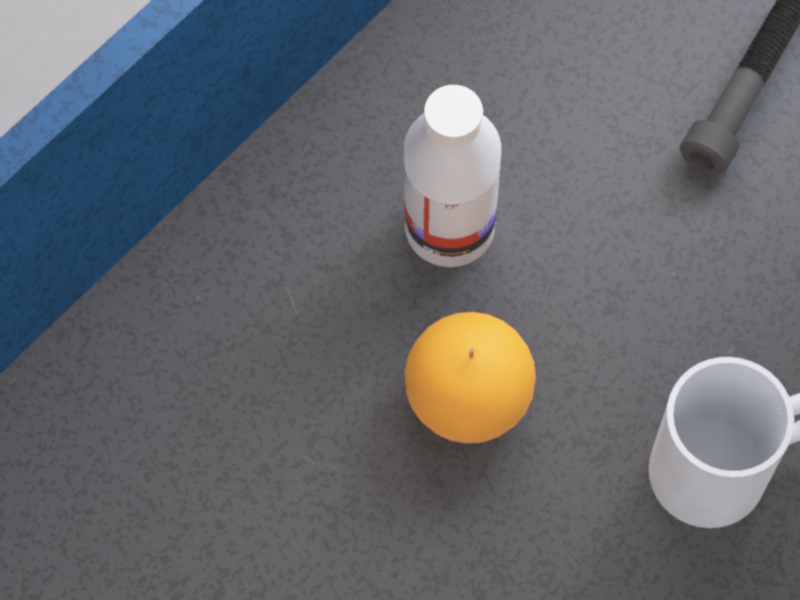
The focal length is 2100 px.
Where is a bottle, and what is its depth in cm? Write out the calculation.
Pixel: (451, 179)
Edges: (404, 176), (498, 176)
Size in pixels = 498 − 404 = 94 px
Physical size ≈ 5.1 cm
Distance from the camera = focal length × physical size ÷ size in pixels = 2100 × 5.1 ÷ 94 = 113.9 cm
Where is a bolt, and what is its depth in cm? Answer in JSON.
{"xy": [740, 93], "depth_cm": 123.2}
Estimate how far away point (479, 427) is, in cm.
113.3
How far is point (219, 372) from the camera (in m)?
1.196
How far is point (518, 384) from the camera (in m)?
1.133
